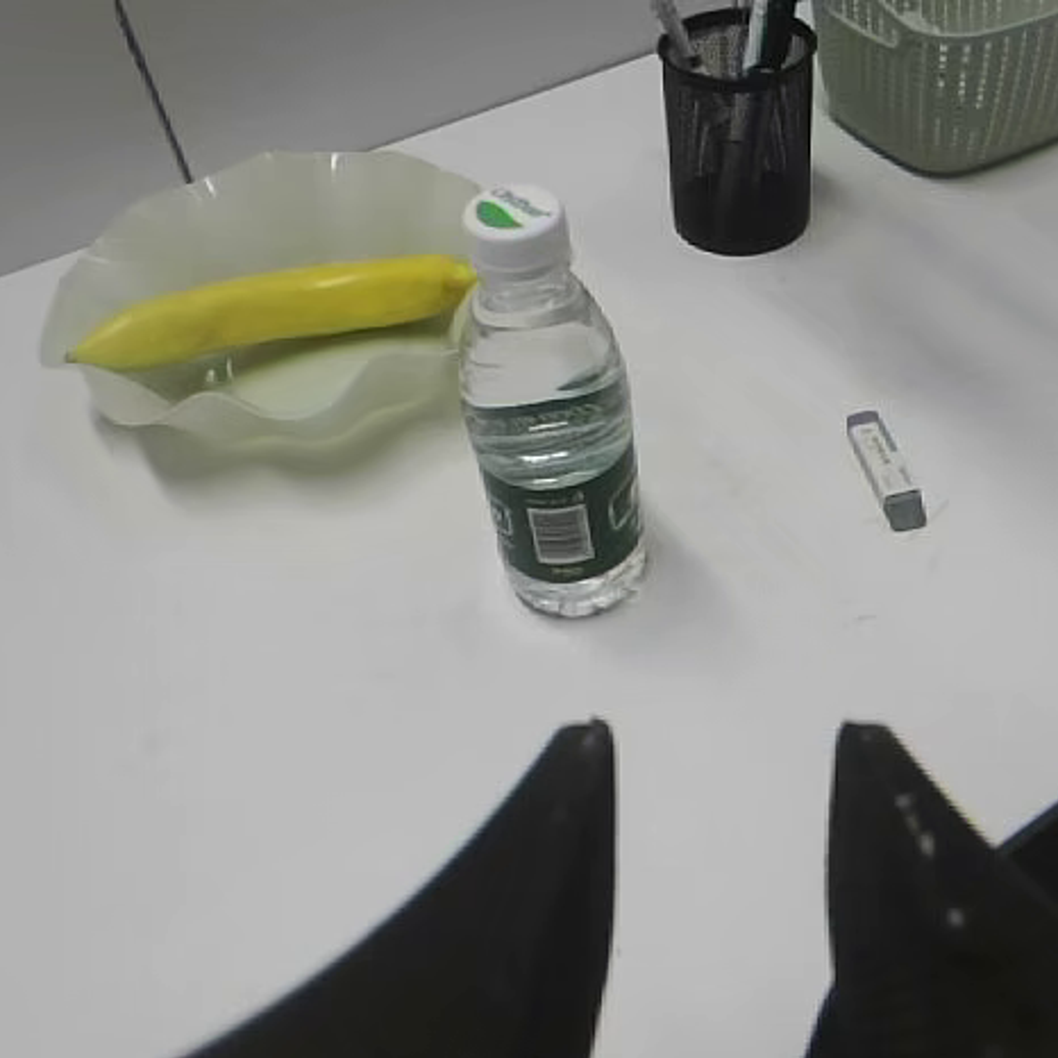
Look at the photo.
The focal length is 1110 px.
Query: If the arm must stay on the far side of the banana from the bottle seen at (546,387), which side of the banana should it be on, left or right?
Result: left
Query: If a wiper moved rightward across the whole photo, which would it pass later, the banana or the bottle seen at (546,387)?
Result: the bottle
Query: If you cut the picture in two and binned the half with the pen holder seen at (736,126), which half, left or right, did you bin?
Result: right
Query: Would the right arm have the shorter reach to the eraser, if arms stood at the photo's left and right edges?
Result: yes
Query: Which statement about distance from the camera is false: the banana is nearer or the bottle seen at (546,387) is nearer?
Result: the banana is nearer
